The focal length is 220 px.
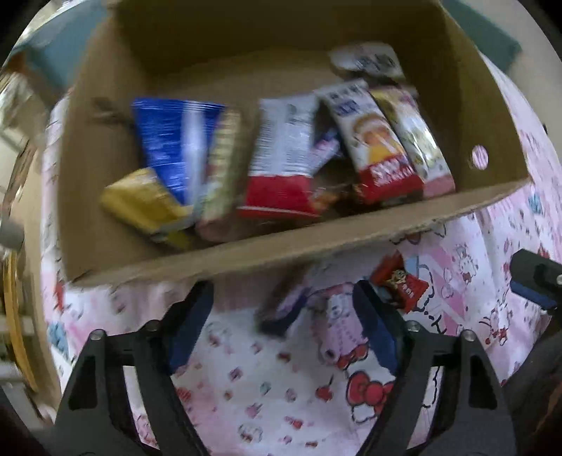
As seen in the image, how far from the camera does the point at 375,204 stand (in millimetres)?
136

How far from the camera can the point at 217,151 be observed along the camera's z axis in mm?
122

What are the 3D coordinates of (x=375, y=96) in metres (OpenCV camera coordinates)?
(0.072, -0.099, 0.135)

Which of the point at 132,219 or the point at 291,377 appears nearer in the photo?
the point at 132,219

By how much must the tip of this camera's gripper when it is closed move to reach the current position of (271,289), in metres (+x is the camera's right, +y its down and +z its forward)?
(-0.007, 0.009, 0.010)

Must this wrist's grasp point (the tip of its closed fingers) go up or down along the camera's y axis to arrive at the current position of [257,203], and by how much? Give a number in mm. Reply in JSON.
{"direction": "up", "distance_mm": 46}

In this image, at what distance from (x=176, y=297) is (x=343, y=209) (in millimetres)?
132

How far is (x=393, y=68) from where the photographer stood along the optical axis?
0.491 ft

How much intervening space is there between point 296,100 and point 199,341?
191mm

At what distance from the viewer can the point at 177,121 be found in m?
0.12

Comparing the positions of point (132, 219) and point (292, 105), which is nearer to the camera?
point (132, 219)

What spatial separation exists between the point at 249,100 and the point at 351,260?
0.15 m

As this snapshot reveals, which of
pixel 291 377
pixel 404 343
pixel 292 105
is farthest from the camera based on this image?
pixel 292 105

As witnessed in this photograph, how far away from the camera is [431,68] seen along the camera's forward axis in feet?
0.44

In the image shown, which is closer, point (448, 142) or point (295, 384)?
point (295, 384)

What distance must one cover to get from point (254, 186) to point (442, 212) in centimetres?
9.7

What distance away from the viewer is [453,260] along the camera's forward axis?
0.15 meters

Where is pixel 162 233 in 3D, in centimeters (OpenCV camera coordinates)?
(-7.4, 0.5, 12.0)

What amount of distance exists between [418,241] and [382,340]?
0.378ft

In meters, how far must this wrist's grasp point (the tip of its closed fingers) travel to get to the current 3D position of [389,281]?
0.08

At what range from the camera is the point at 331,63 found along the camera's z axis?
0.528 ft

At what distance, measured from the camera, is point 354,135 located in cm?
13.2

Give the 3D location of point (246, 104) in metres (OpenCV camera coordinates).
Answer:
(-0.029, -0.098, 0.154)

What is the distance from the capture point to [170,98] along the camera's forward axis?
5.88 inches

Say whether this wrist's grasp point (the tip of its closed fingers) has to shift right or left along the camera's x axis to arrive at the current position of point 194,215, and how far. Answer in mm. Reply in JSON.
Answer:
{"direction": "left", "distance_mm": 49}

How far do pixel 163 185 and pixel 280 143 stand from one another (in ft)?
0.24

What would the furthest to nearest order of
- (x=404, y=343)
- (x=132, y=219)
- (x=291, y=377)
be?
(x=291, y=377) → (x=132, y=219) → (x=404, y=343)
